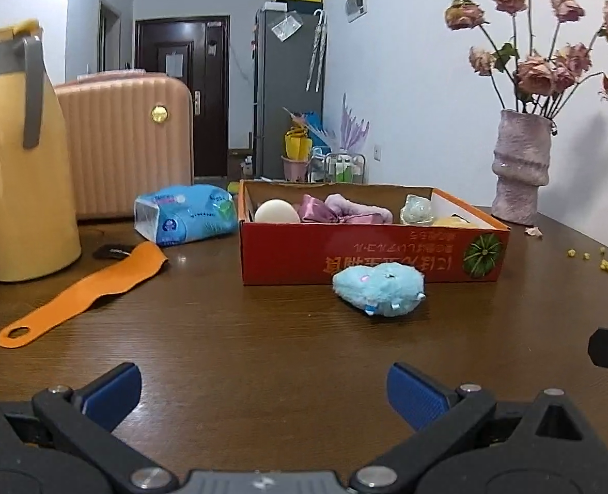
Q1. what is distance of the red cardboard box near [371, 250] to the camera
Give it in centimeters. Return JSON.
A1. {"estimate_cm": 41.4}

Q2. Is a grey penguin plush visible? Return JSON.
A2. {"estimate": false}

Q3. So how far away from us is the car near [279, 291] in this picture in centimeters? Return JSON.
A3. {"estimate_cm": null}

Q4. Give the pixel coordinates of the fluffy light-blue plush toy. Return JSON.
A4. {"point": [379, 288]}

